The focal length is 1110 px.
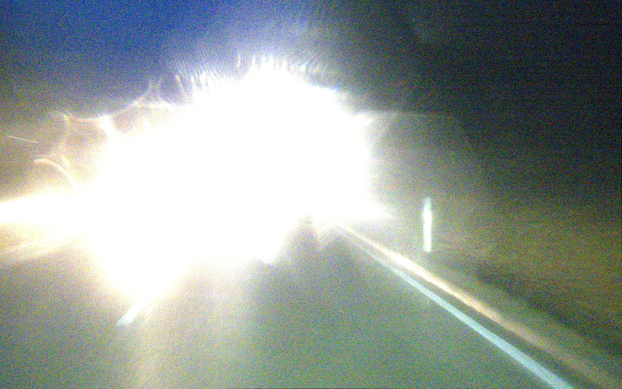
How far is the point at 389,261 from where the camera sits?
771 inches

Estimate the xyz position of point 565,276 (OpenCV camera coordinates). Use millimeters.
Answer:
(3461, 1155, 14992)

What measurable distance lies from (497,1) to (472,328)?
22.0 meters

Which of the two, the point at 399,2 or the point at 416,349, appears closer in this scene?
the point at 416,349

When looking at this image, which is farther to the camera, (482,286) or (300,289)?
(300,289)

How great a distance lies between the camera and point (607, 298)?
12831mm

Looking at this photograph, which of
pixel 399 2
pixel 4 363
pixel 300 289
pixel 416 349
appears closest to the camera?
pixel 4 363

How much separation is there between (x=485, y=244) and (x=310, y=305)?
768 cm

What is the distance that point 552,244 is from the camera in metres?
17.2

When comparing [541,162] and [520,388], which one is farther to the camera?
[541,162]

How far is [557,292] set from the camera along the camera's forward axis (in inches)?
549

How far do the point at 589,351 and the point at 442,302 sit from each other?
4.53 meters

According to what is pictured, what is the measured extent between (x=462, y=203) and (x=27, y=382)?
19908mm

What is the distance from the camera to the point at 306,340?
402 inches

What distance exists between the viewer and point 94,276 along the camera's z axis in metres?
15.6

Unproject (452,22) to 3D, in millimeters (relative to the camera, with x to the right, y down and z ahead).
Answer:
(4446, -5167, 34319)

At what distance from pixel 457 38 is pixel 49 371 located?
1286 inches

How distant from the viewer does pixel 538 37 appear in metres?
24.4

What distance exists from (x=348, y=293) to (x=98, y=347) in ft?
16.6

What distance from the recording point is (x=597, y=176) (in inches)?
788

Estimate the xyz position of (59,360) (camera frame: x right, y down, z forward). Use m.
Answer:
(-2.03, 1.37, 9.04)

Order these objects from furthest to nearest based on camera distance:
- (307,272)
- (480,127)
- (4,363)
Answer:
1. (480,127)
2. (307,272)
3. (4,363)

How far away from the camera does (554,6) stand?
2453 cm
